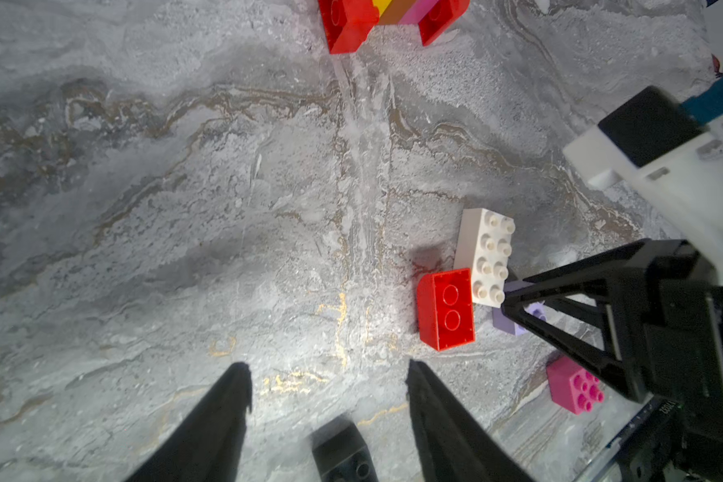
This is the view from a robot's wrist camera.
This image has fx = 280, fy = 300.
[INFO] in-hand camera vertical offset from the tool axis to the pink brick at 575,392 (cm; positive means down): 13.3
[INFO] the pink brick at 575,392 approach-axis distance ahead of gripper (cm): 8.2
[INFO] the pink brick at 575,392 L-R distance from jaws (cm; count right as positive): 20.4
